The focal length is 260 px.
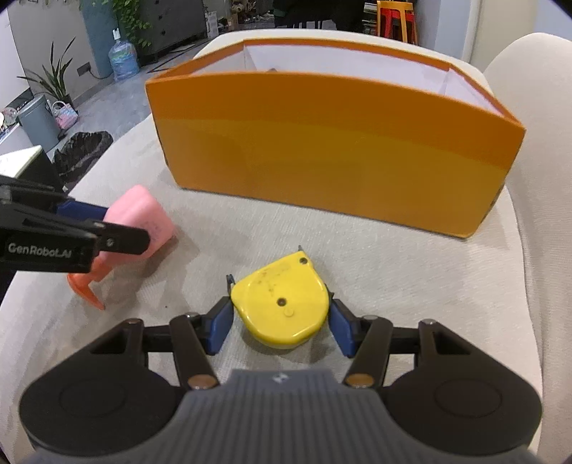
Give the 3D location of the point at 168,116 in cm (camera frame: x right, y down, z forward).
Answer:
(-9.9, -9.9, 19.8)

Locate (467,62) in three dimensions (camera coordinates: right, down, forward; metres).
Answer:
(1.154, -1.102, 1.165)

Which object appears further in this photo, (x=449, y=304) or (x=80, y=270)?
(x=449, y=304)

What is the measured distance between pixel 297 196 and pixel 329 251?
57mm

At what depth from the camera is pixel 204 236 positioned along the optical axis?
22.5 centimetres

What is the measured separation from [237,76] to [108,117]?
182.2 cm

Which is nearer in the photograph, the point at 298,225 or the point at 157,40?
the point at 298,225

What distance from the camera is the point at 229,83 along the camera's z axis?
0.164 metres

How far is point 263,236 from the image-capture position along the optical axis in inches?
8.74

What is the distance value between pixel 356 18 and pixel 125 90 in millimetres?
1909

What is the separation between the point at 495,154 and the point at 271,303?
183mm

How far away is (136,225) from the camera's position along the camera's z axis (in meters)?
0.167

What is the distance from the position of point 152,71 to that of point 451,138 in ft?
8.824

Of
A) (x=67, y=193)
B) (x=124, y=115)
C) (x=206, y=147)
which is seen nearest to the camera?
(x=206, y=147)

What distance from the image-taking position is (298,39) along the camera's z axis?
29.0cm

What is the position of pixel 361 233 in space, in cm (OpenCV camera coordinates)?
(6.3, 0.1, 21.9)

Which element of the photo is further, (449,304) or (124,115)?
(124,115)

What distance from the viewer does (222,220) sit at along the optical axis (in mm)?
235

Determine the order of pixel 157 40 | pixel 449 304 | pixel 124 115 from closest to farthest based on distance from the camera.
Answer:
1. pixel 449 304
2. pixel 124 115
3. pixel 157 40

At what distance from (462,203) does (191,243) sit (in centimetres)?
23.1

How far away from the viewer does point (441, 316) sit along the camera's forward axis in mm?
170

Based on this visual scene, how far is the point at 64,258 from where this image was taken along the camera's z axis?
0.090 metres

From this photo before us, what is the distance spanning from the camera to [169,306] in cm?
18.7
